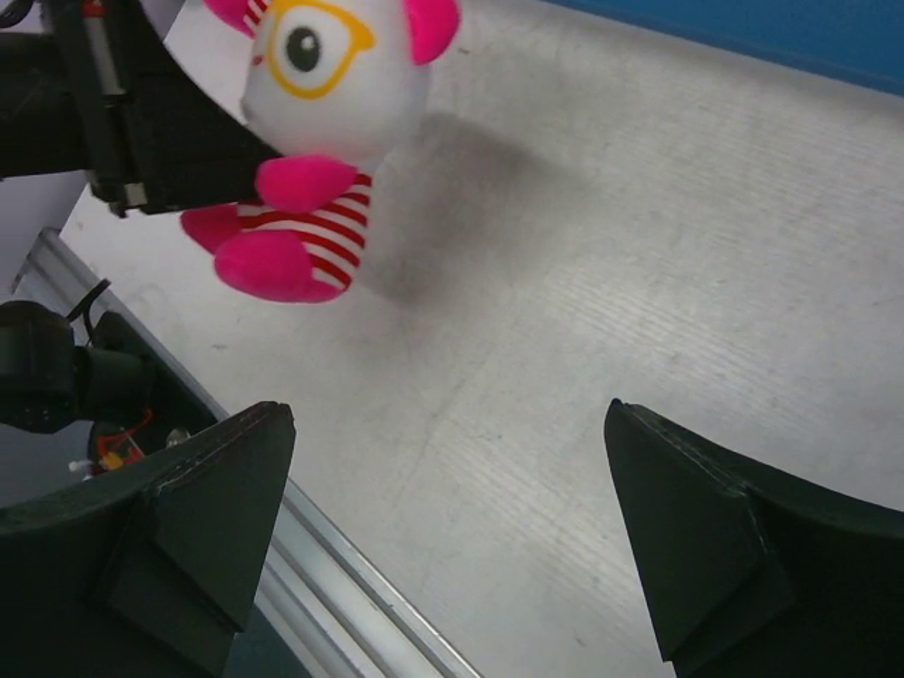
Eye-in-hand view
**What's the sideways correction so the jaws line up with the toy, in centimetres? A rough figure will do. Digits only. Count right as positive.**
-5

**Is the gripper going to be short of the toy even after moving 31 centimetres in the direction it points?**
nope

